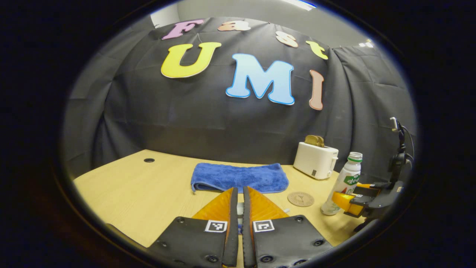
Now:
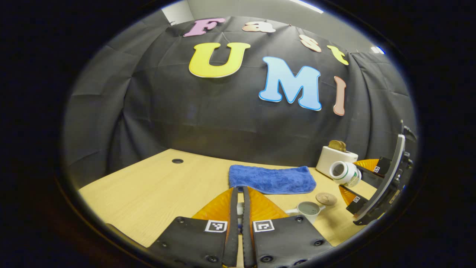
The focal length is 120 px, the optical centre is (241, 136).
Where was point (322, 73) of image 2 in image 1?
[296, 67]
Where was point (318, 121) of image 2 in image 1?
[293, 116]
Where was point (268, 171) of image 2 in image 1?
[235, 169]
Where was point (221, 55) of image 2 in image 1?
[192, 55]
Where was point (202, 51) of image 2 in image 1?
[175, 53]
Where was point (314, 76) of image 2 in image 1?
[286, 70]
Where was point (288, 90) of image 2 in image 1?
[257, 85]
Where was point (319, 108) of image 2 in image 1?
[291, 103]
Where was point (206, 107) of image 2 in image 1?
[175, 106]
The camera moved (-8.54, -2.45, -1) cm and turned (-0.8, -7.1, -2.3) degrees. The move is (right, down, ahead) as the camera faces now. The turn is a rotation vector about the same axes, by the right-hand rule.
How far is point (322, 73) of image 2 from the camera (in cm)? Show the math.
Same point in image 1: (296, 67)
Lens distortion: too large to triangulate
Estimated depth ≈ 53.1 cm
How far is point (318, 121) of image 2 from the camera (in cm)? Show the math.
Same point in image 1: (293, 116)
Lens distortion: too large to triangulate
Estimated depth ≈ 59.0 cm
